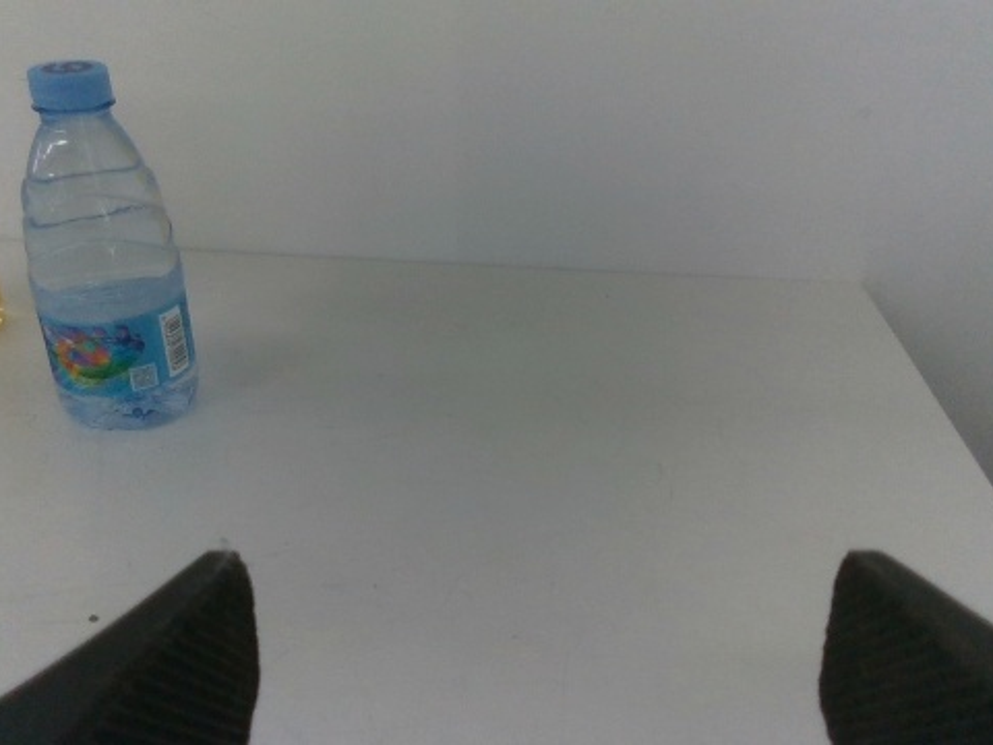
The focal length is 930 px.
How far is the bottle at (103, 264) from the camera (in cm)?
41.0
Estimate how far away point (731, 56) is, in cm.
56.0
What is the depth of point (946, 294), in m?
0.629
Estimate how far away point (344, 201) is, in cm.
61.8
